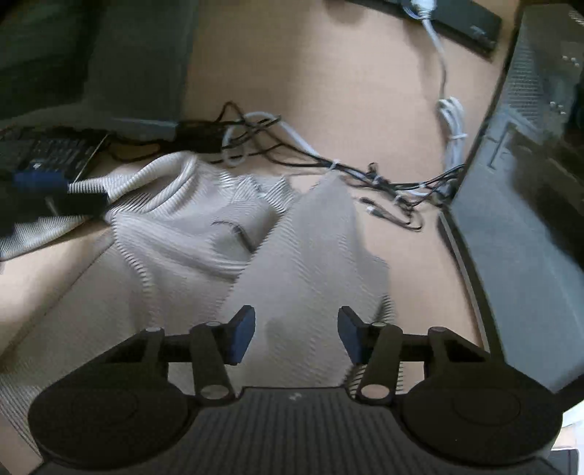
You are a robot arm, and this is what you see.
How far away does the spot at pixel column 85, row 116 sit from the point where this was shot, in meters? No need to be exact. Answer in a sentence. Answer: From the lens, the spot at pixel column 85, row 116 is about 0.24 m away.
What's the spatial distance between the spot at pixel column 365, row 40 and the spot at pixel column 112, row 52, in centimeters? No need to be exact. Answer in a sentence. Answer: The spot at pixel column 365, row 40 and the spot at pixel column 112, row 52 sit about 35 cm from each other.
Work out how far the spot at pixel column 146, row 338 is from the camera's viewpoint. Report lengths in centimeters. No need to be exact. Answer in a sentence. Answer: Measured from the camera, the spot at pixel column 146, row 338 is 8 cm away.
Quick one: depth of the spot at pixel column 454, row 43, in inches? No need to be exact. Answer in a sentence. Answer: In this image, the depth of the spot at pixel column 454, row 43 is roughly 11 in.
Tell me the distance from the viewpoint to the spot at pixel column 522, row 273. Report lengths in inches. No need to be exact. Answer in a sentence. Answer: The distance between the lens and the spot at pixel column 522, row 273 is 8 in.
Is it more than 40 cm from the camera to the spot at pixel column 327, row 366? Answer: No.
